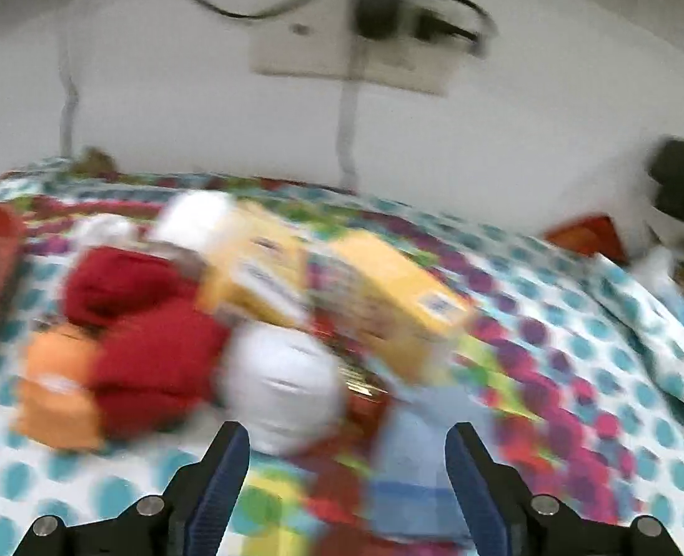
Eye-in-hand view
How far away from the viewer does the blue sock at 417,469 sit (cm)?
13.9 centimetres
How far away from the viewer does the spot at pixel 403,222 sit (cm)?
29.9 centimetres
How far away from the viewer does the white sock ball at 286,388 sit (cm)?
13.2 centimetres
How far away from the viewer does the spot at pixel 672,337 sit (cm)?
18.3 centimetres
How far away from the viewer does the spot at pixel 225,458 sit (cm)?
8.7 centimetres
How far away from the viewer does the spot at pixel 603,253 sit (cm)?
26.9 centimetres
